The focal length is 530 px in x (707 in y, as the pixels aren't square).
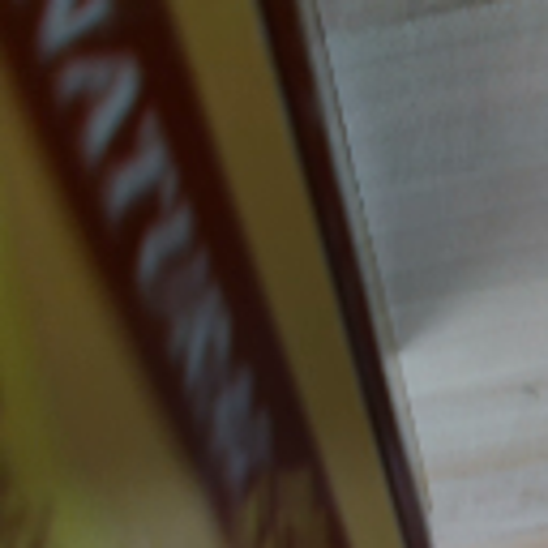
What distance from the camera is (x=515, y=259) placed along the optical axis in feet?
0.58

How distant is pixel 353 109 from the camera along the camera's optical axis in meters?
0.15

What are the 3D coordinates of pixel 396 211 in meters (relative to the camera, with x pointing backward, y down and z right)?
(-0.167, -0.014, 0.038)

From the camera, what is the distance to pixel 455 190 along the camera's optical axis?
0.16m

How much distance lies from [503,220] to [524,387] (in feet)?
0.19

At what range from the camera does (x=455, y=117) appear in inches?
6.11

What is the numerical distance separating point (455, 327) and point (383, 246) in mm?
39

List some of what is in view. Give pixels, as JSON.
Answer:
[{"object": "carton", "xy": [194, 323]}]

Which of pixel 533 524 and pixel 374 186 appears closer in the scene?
pixel 374 186

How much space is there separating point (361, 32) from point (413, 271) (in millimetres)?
62

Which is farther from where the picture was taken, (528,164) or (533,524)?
(533,524)

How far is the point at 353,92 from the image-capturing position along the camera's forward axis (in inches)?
5.95

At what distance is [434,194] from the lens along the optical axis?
0.17 metres

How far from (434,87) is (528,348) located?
0.284 ft

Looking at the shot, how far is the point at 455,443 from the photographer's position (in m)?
0.21

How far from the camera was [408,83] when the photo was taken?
151 mm

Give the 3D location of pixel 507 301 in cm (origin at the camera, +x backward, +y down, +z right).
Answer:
(-18.4, 0.8, 8.0)
